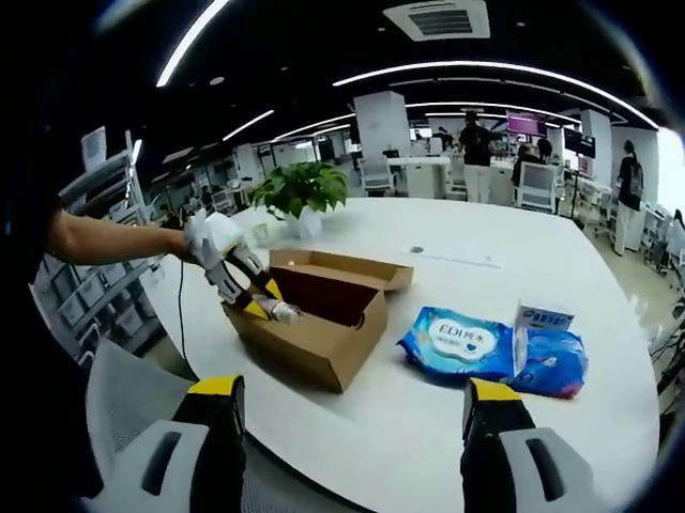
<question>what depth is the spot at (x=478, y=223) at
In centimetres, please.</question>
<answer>74.8 centimetres</answer>
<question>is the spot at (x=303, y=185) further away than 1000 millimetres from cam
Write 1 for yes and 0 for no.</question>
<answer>0</answer>
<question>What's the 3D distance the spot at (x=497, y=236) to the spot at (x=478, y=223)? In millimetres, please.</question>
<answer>125 millimetres</answer>
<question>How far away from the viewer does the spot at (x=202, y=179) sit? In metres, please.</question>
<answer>4.812 metres</answer>
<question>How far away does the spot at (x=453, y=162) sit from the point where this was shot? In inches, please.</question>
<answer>101.6 inches</answer>
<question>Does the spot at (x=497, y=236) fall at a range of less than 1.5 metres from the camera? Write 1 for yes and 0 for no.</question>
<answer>1</answer>
